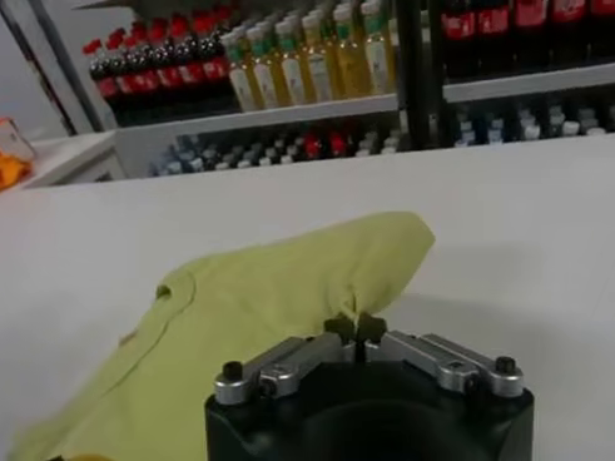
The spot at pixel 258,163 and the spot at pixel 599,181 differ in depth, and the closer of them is the spot at pixel 599,181.
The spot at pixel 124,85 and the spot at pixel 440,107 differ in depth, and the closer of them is the spot at pixel 440,107.
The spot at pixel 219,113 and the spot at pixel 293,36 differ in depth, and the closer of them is the spot at pixel 293,36.
